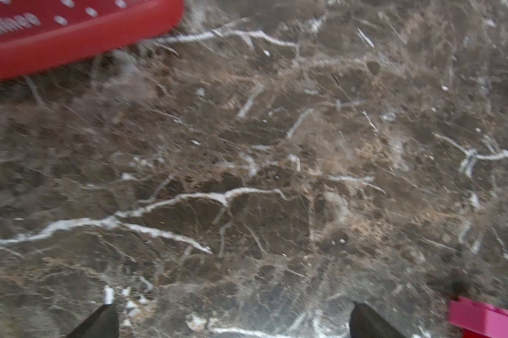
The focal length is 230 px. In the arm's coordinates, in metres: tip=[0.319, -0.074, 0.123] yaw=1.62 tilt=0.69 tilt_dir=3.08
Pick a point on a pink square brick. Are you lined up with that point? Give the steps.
Pink square brick: pixel (477, 317)
Spot straight below the gripper: (221, 278)
Error right in the image: about 0.217 m
Error up in the image: about -0.031 m
Image right, in the arm's axes = (cos(yaw), sin(yaw)) = (cos(1.62), sin(1.62)) = (-0.049, 0.999)
Image up, in the arm's axes = (-sin(yaw), cos(yaw)) = (-0.999, -0.049)
Move = error right * image right + error up * image up = 0.217 * (-0.049, 0.999) + (-0.031) * (-0.999, -0.049) = (0.020, 0.218) m
Target = tip + move = (0.319, -0.074) + (0.020, 0.218) = (0.339, 0.144) m
Distance to move = sqrt(0.020^2 + 0.218^2) = 0.219 m
Lined up (within 0.02 m)? 0.219 >= 0.02, so no
